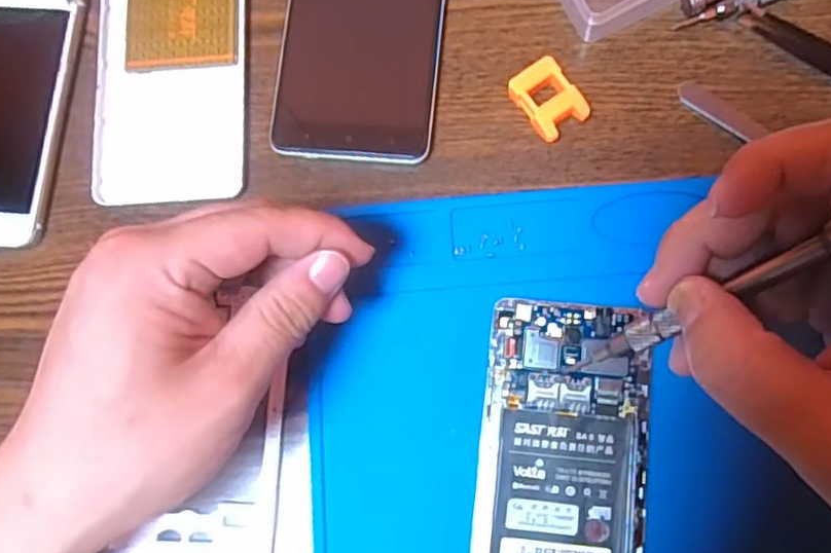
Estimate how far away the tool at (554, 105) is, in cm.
30.6
